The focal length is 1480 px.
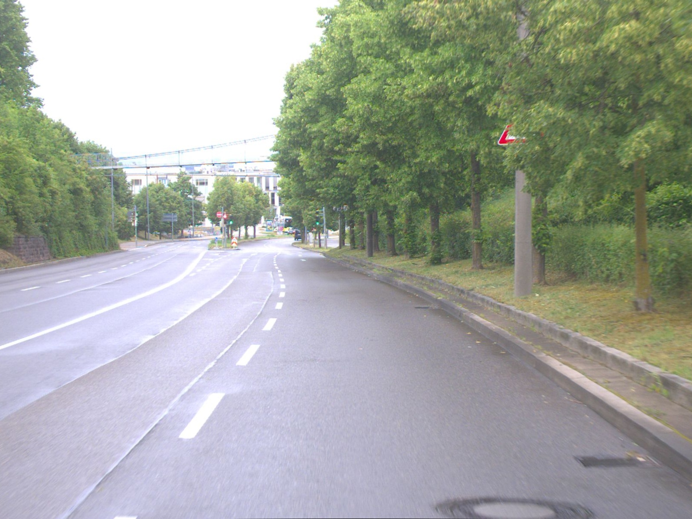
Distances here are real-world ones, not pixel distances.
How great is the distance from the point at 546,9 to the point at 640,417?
748 centimetres

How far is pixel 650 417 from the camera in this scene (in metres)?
11.1

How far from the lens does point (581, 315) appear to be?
2003 centimetres

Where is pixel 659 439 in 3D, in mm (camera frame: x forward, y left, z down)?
(10373, -2198, 1253)

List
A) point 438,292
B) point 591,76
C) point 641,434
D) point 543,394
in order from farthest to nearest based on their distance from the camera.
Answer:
point 438,292, point 591,76, point 543,394, point 641,434

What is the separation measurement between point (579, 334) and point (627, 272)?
632cm

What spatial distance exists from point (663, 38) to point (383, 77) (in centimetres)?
2134

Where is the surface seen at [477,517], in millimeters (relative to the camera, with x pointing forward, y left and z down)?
(7995, -710, 1385)

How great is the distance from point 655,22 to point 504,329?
5.35 metres

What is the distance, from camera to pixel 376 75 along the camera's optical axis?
4387cm

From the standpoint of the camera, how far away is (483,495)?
8.74 m

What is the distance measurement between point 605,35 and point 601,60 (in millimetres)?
2342

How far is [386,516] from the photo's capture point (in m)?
8.03

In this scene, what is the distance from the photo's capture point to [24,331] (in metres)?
22.0

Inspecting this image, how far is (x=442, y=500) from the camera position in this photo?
854 centimetres

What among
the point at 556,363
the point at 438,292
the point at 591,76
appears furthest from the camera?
the point at 438,292

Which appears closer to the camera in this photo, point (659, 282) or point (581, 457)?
point (581, 457)

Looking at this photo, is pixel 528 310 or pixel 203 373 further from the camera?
pixel 528 310

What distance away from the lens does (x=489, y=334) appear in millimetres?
22071

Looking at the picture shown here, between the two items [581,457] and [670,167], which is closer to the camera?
[581,457]

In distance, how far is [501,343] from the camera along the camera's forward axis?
20.0 meters

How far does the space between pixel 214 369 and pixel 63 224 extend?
59041mm

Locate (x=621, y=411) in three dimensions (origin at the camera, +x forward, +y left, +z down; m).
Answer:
(11.60, -2.16, 1.19)
